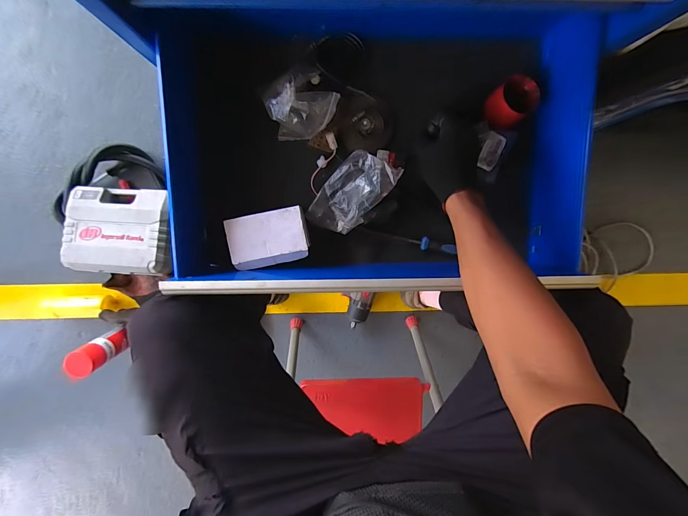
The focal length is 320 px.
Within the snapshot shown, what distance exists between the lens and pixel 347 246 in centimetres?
56.7

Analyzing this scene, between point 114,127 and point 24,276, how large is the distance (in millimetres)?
516

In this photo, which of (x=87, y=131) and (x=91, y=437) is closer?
(x=87, y=131)

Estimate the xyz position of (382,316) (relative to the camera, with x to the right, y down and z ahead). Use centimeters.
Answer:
(11.7, 18.1, 98.7)

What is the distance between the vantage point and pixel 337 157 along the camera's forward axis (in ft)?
1.775

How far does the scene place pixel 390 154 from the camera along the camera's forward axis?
549 mm

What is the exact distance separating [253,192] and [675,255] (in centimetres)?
163.3

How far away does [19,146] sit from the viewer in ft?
3.026

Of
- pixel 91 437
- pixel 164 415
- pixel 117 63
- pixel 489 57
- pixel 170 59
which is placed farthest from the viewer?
pixel 91 437

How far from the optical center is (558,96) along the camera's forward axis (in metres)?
0.499

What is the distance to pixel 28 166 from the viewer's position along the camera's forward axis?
2.986ft

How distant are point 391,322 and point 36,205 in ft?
3.585

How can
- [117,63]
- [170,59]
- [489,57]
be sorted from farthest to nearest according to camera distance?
1. [117,63]
2. [489,57]
3. [170,59]

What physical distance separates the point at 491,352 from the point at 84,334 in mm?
1146

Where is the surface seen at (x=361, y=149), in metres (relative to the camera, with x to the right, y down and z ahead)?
(0.029, -0.178, 0.525)

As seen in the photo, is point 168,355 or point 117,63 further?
point 117,63

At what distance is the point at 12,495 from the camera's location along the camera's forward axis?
99.5 cm

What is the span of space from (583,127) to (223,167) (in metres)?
0.560

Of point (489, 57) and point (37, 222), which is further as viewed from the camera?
point (37, 222)

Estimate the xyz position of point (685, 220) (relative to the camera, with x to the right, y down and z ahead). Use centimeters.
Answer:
(130.9, -14.4, 122.4)

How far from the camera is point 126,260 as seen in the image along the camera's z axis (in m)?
0.774

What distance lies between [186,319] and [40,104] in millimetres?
952

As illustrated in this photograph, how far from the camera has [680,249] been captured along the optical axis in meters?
1.254
